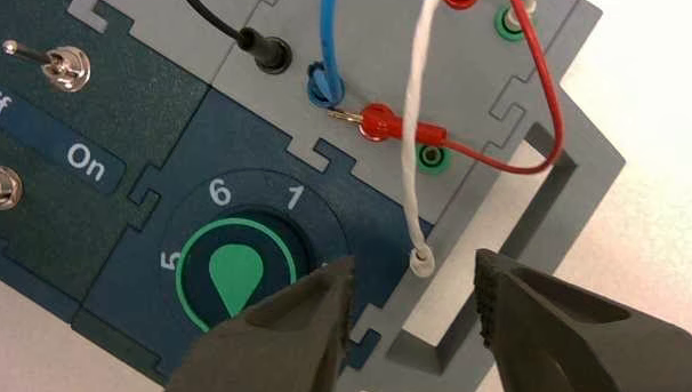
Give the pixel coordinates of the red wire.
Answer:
[549,94]

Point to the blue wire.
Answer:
(328,1)

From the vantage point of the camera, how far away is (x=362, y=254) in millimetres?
185

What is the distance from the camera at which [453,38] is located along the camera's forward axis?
175 mm

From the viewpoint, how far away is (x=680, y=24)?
0.805 ft

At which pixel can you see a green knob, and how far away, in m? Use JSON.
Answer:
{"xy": [236, 277], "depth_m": 0.169}

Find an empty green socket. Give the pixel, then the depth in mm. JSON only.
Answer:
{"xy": [433, 156], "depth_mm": 178}

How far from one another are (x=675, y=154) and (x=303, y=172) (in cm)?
20.9

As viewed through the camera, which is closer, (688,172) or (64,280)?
(64,280)

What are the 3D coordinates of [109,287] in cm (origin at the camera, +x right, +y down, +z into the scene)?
(-9.1, 3.5, 19.8)

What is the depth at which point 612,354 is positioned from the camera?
0.074 m

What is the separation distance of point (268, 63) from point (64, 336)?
22.1 centimetres

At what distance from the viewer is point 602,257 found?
0.259m

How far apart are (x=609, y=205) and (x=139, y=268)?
0.234m

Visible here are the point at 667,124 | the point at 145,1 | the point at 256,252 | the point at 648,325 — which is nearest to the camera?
the point at 648,325

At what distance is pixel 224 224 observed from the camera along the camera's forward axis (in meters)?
0.169

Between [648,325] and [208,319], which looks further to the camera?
[208,319]

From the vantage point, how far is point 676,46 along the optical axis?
0.809ft

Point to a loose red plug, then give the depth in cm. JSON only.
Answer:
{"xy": [386, 124], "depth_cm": 17.3}

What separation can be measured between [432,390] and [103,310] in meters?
0.131

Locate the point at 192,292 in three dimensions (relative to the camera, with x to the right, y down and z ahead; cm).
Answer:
(-5.2, 3.3, 17.2)

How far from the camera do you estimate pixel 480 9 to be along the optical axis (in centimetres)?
17.3
